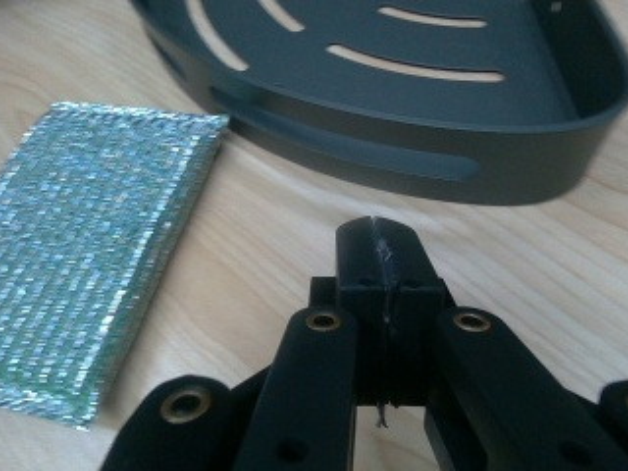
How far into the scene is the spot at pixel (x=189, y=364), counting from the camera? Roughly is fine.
Around 15 cm.
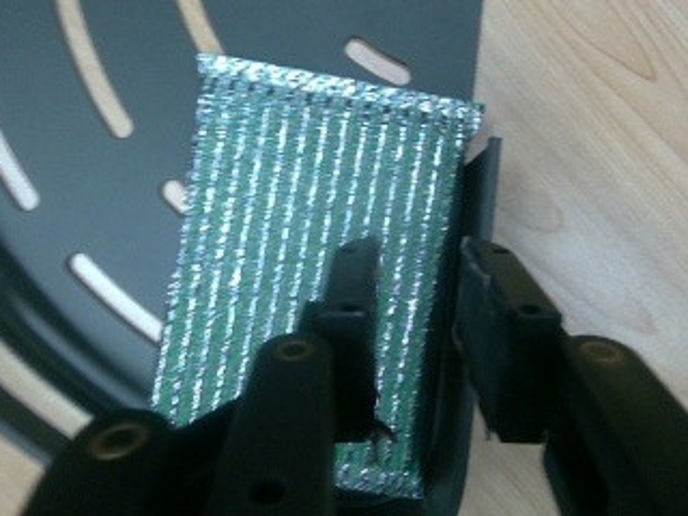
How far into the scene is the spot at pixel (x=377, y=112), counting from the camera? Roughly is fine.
Around 13 cm.
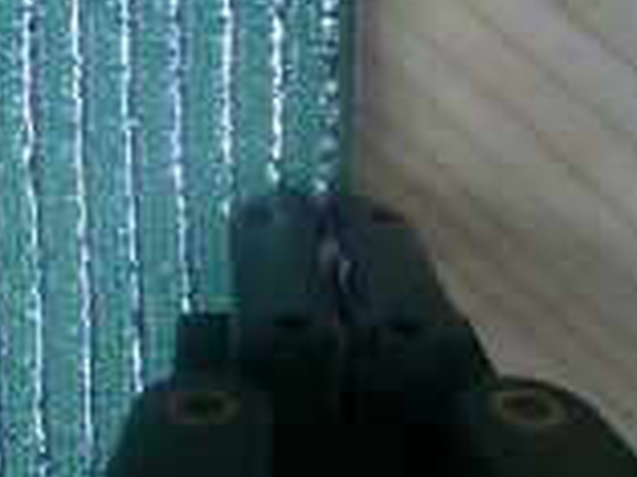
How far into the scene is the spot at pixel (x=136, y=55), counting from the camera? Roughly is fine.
Around 10 cm.
